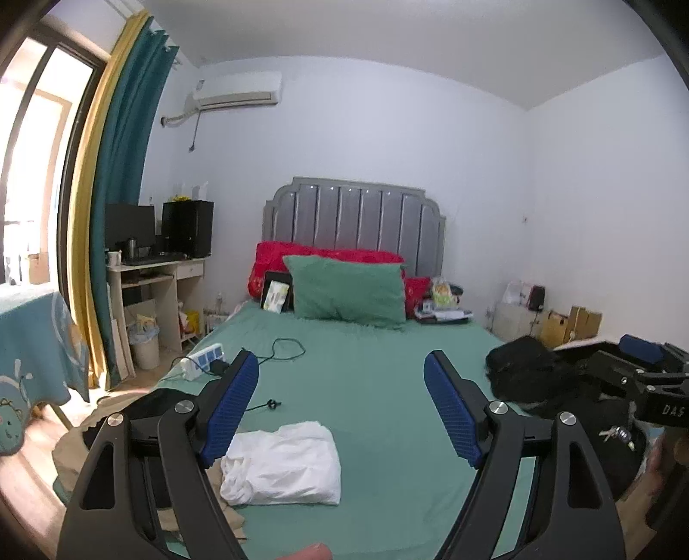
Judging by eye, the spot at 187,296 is 1.88 m from the camera.
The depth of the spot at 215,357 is 0.81 m.
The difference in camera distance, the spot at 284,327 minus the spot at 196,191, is -0.45 m.
